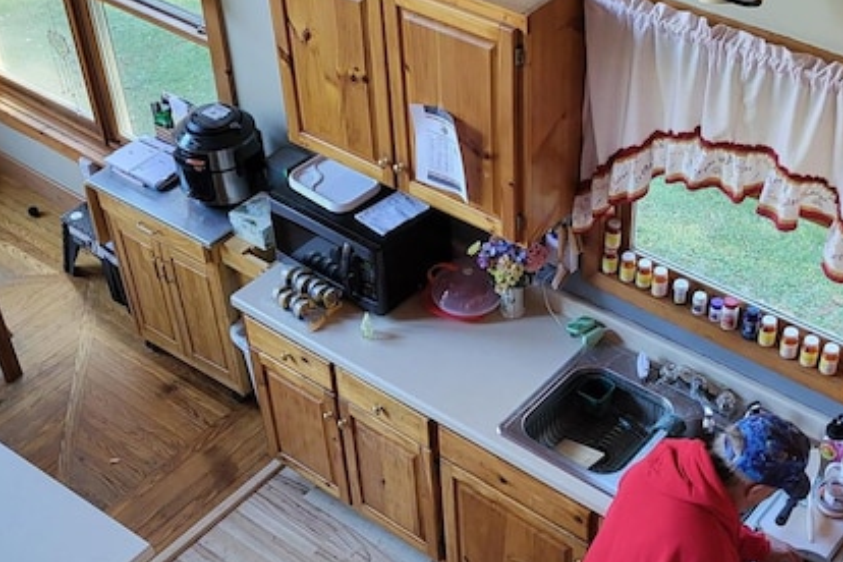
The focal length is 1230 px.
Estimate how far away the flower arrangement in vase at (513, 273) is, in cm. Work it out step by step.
Endpoints: (508, 241), (508, 318)
Physical span ~ 24.2 cm
Span in the image = 318 - 241 = 77 px
Depth = focal length * physical span / span in the image = 1230 * 24.2 / 77 = 386.6 cm
